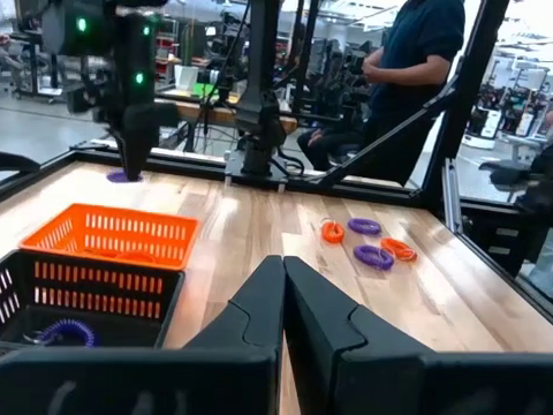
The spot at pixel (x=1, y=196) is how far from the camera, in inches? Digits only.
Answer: 20.5
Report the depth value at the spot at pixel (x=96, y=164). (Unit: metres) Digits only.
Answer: 0.735
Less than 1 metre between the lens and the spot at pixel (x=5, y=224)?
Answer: yes
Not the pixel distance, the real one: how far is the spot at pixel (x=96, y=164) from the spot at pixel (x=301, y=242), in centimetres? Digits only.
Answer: 46.2
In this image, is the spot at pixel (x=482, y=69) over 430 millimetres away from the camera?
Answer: yes
